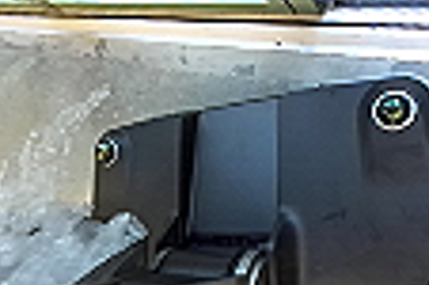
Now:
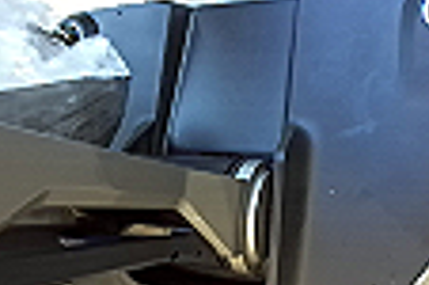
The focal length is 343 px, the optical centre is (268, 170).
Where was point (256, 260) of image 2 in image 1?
out of view
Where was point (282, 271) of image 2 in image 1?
out of view
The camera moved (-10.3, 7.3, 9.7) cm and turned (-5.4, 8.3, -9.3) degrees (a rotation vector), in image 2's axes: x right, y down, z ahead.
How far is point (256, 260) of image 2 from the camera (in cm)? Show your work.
Same point in image 1: out of view, so can't triangulate
Depth by eye ≈ 35.9 cm
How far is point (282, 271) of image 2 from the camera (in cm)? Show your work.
Same point in image 1: out of view, so can't triangulate
Depth by eye ≈ 39.2 cm
